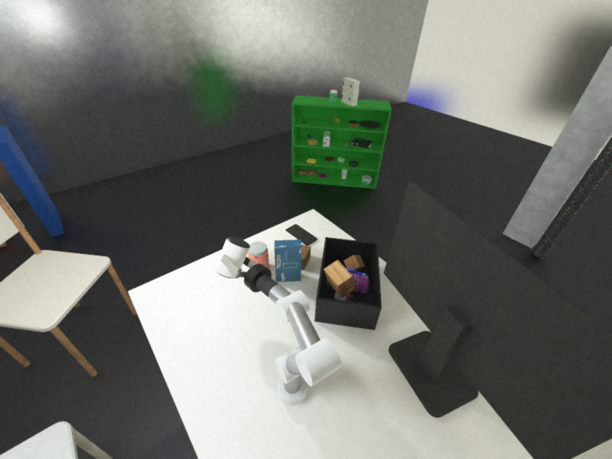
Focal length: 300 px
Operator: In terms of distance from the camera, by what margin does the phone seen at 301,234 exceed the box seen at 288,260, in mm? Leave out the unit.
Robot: 277
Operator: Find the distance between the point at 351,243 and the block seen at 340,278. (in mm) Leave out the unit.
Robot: 223
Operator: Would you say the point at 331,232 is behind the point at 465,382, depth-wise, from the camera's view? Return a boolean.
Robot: True
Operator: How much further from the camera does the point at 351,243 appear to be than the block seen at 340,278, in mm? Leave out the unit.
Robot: 186
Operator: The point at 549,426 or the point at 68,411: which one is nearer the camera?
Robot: point at 549,426
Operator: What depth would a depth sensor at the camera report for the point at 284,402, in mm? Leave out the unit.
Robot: 790
